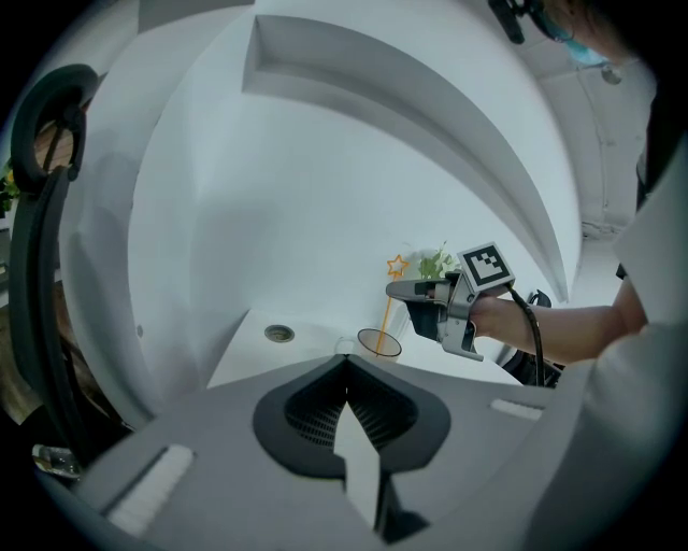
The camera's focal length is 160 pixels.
Where along the depth axis is the cup at (378,342), counting from the camera? No need to be exact.
Answer:
Roughly 0.27 meters
From this vantage point, how far off is pixel (425,301)? No need to be exact.
Answer:
Roughly 0.24 meters
Quick one: depth of pixel (373,421)? No need to be exact.
Answer:
Roughly 0.07 meters
Give me the depth of pixel (453,313). No need to be exact.
Answer:
Roughly 0.19 meters
depth from camera for pixel (363,142)
No need to be exact.
Answer:
Roughly 0.36 meters
i need the depth for pixel (268,299)
No need to be exact.
Answer:
Roughly 0.40 meters
How far off is pixel (368,225) from whoever took this picture? No need to be exact.
Answer:
Roughly 0.42 meters
